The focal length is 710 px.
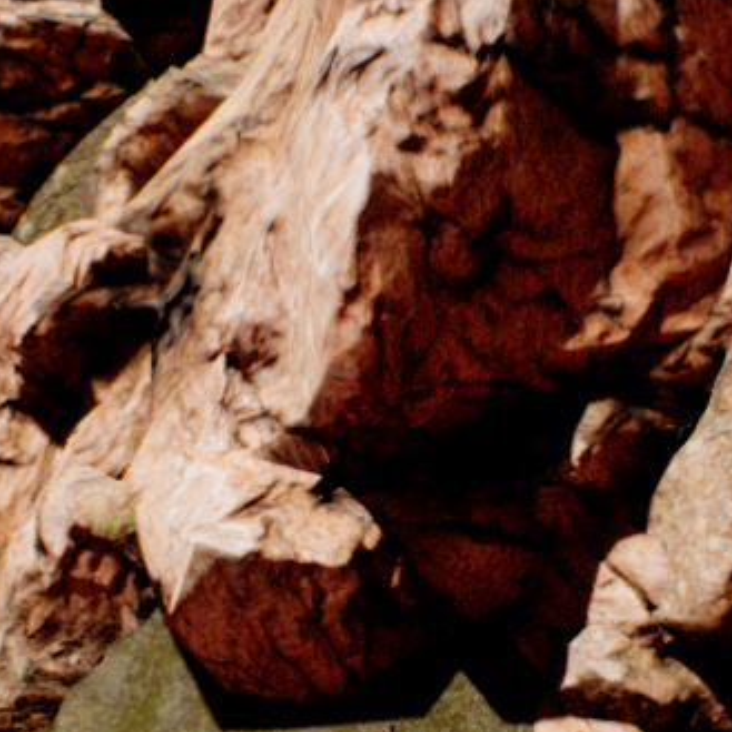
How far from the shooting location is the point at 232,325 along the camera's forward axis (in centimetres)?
1568

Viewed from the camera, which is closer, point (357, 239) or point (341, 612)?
point (357, 239)

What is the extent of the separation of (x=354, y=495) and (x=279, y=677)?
11.6 feet

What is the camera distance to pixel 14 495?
19.7 m

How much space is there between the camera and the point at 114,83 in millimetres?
29234

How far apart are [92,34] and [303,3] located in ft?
48.7

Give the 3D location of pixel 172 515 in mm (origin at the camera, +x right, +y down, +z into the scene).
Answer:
(-3614, 2922, 13632)

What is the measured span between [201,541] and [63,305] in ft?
30.4

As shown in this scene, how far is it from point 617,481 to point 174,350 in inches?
437

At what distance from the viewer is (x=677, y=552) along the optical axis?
919 cm

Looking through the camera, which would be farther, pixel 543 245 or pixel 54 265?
pixel 54 265

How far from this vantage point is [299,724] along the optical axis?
39.1 feet

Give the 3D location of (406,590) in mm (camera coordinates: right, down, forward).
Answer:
(666, 3673, 11066)

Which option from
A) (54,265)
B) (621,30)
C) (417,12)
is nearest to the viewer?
(621,30)

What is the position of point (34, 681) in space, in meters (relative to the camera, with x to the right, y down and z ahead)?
(-7.16, 6.95, 15.33)

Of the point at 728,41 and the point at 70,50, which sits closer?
the point at 728,41

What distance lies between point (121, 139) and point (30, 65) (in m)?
10.0

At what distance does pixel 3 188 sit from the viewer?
94.6ft

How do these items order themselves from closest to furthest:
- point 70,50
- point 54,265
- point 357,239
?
point 357,239 < point 54,265 < point 70,50

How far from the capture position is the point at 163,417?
17.2m

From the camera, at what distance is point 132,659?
14790 millimetres

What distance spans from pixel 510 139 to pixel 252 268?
253 inches

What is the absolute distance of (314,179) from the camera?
1251 cm
